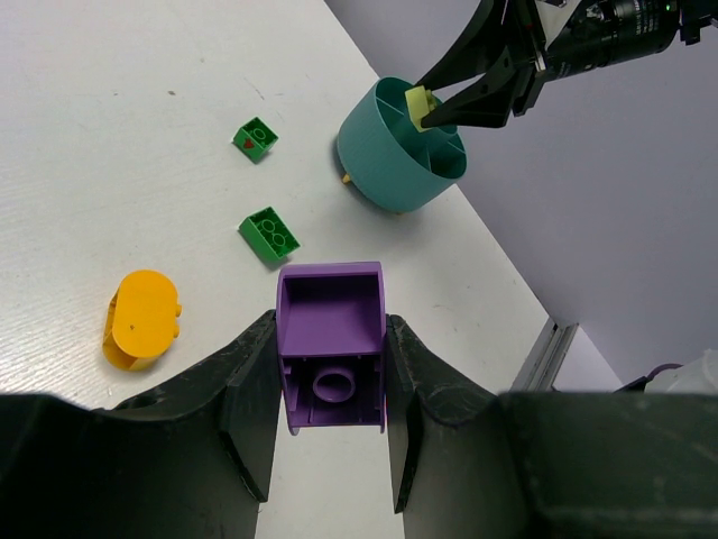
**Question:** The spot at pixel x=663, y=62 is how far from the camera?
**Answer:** 0.557 metres

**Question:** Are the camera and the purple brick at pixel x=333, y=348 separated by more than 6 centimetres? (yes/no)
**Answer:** Yes

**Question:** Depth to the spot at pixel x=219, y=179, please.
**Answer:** 0.421 metres

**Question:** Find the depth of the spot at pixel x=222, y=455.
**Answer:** 0.076 metres

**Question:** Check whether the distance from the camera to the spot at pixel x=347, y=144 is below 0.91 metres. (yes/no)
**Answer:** Yes

